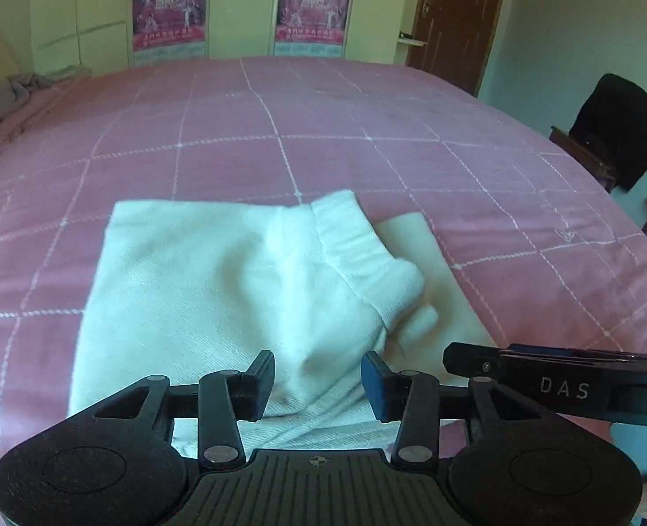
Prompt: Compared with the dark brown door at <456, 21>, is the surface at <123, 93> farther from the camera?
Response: nope

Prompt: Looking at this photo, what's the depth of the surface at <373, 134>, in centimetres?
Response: 57.8cm

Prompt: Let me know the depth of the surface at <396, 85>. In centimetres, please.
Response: 94.4cm

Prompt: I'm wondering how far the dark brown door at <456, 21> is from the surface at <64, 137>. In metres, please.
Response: 2.794m

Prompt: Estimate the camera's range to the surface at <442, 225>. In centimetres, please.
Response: 41.1cm

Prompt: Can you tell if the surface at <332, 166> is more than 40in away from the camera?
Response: nope

